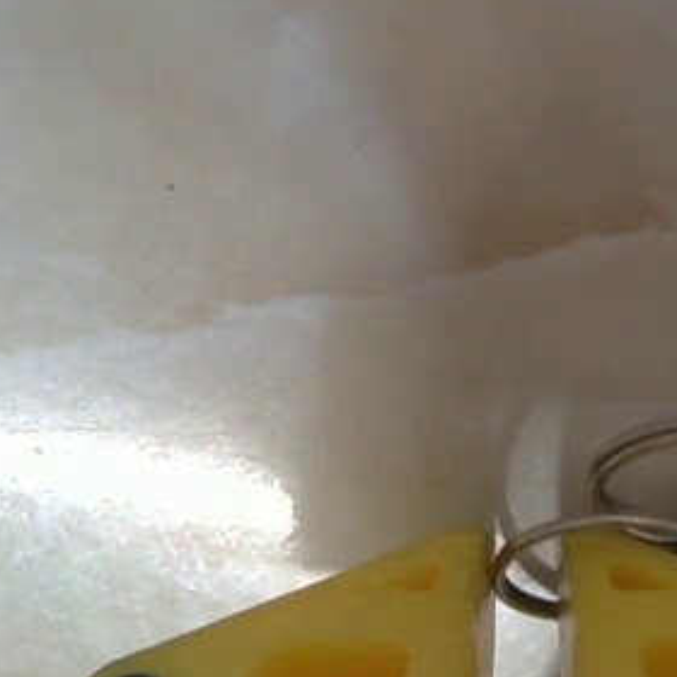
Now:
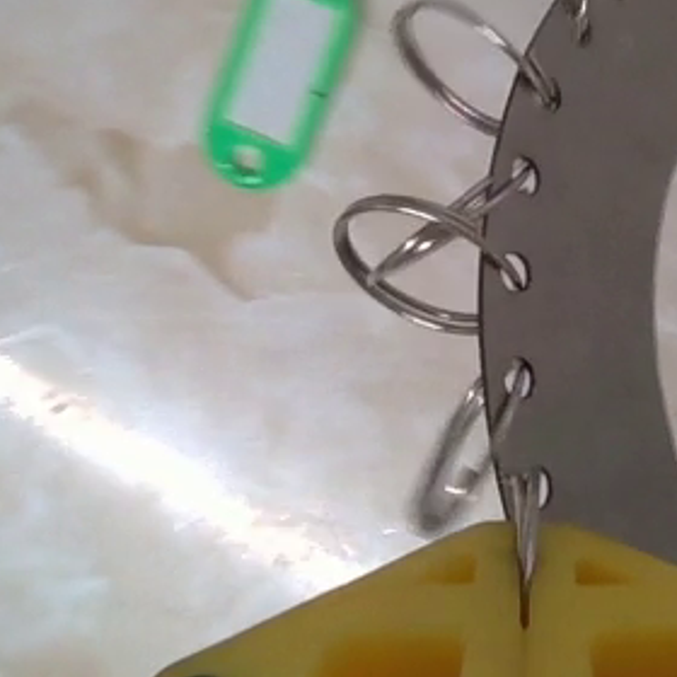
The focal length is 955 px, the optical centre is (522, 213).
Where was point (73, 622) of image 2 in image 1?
out of view
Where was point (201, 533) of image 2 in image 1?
out of view
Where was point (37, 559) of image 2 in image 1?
out of view
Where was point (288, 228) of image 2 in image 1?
out of view
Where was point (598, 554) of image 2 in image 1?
on the gripper
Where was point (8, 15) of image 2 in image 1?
out of view
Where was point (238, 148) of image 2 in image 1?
out of view
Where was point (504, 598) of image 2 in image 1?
on the gripper
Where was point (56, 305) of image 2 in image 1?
out of view
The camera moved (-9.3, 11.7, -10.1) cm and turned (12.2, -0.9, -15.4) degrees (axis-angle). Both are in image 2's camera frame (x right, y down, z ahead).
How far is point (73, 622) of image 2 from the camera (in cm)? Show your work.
Same point in image 1: out of view, so can't triangulate
Estimated depth ~ 21.2 cm
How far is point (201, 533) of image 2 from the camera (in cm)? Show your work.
Same point in image 1: out of view, so can't triangulate
Estimated depth ~ 20.8 cm
